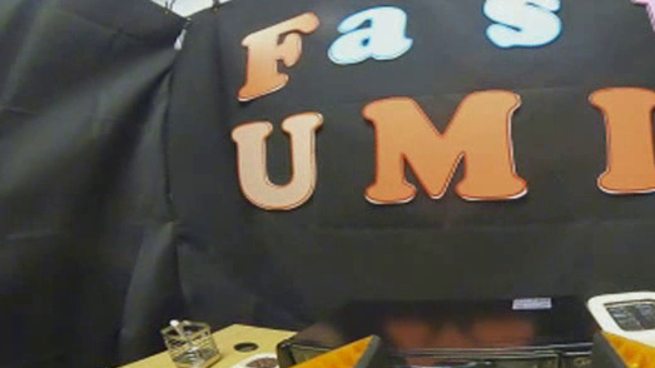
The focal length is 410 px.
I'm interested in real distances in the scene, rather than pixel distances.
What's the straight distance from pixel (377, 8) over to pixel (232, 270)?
Around 0.95 m.
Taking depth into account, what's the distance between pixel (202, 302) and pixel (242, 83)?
Around 0.76 m.
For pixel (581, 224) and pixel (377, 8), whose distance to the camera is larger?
Pixel (377, 8) lies farther out.
